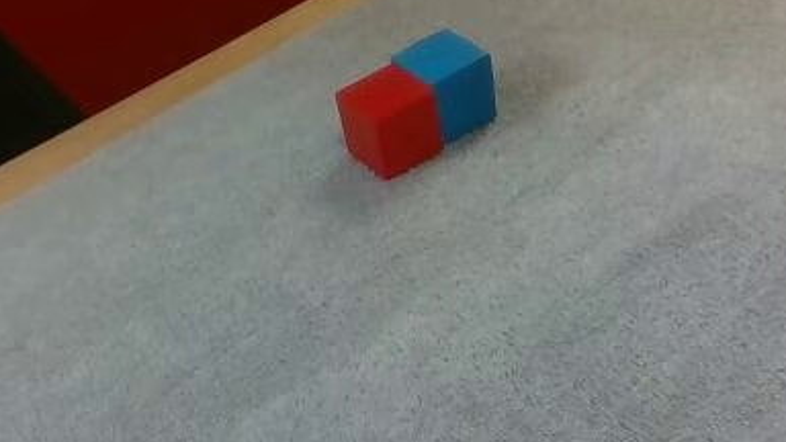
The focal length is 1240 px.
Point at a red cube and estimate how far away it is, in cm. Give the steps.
Position in the image: (387, 109)
Edge pixels: (369, 75), (414, 167)
Size in pixels = √((414 - 369)² + (167 - 75)²) = 102 px
Real size ≈ 5.4 cm
Depth = focal length × real size / size in pixels = 1240 × 5.4 / 102 = 65.6 cm
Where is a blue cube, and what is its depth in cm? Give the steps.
Position in the image: (443, 60)
Edge pixels: (428, 37), (484, 124)
Size in pixels = √((484 - 428)² + (124 - 37)²) = 103 px
Real size ≈ 5.7 cm
Depth = focal length × real size / size in pixels = 1240 × 5.7 / 103 = 68.6 cm
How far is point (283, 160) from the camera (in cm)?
69.8
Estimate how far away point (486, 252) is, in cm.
61.6
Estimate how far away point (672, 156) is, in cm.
64.8
